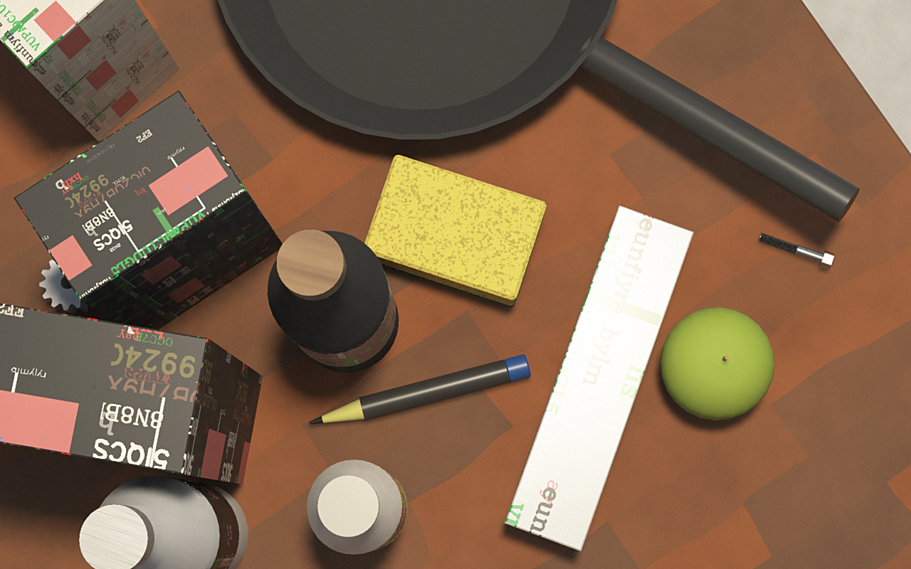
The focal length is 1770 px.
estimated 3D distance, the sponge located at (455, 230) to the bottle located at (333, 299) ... 18.0 centimetres
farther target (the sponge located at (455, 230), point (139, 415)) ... the sponge located at (455, 230)
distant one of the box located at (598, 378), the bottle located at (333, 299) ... the box
